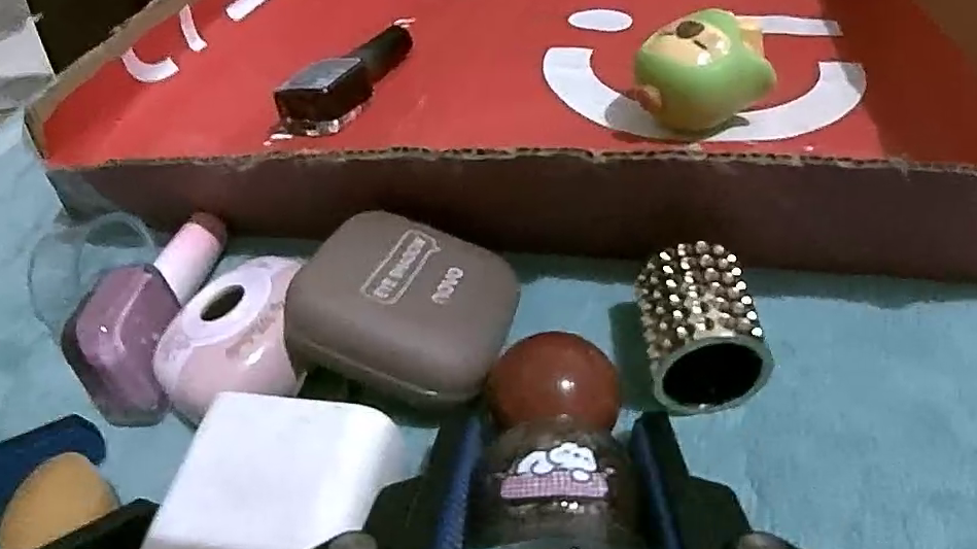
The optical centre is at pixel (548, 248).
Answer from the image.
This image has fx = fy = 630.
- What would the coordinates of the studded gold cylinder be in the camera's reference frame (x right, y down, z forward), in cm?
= (2.8, 1.1, 11.9)
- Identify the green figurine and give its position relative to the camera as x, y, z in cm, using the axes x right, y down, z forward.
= (4.4, -6.2, 18.6)
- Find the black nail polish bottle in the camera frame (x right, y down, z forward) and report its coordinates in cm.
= (-8.6, -7.8, 23.6)
